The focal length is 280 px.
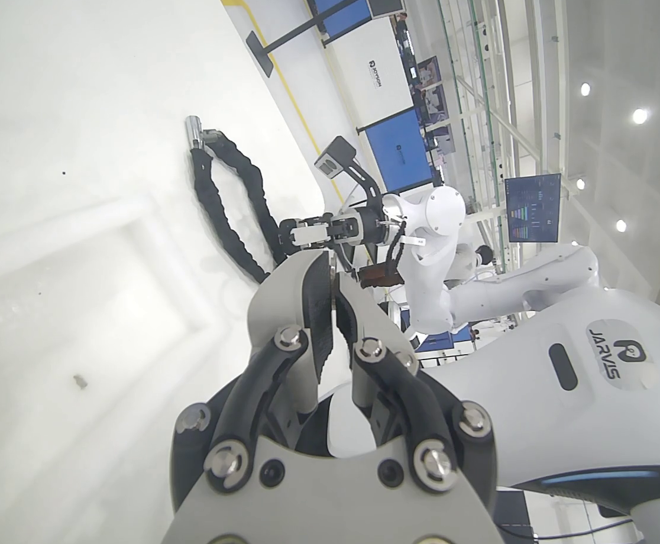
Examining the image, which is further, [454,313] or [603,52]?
[603,52]

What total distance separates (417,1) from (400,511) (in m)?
5.998

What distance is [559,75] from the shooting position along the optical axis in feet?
11.775

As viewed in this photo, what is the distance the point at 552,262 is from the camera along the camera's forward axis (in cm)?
52.5

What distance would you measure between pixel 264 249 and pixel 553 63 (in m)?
5.259

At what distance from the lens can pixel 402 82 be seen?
3.565m

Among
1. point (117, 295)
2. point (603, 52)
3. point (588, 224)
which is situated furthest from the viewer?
point (588, 224)

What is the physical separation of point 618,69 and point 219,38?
15.261 feet

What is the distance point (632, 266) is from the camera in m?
3.494

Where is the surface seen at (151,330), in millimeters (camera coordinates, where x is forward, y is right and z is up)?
(256, -165, -54)

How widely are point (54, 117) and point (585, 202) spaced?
5764 millimetres

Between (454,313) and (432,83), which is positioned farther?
(432,83)

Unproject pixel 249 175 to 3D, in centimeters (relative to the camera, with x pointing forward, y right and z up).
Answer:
(45.4, -13.0, 15.5)

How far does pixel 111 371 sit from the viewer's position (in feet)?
0.717

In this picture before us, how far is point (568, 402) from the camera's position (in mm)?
337

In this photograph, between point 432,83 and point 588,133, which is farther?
point 432,83

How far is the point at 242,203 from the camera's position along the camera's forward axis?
0.454 meters

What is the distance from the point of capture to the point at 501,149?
5033 mm

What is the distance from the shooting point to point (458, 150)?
17.540 feet

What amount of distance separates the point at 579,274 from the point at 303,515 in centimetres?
63.4

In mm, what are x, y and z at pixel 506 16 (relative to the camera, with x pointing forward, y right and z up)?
(3850, 2599, 3772)

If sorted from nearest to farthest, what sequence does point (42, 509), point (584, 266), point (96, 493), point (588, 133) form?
point (42, 509) → point (96, 493) → point (584, 266) → point (588, 133)

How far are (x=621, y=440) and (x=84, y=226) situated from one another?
0.564 meters
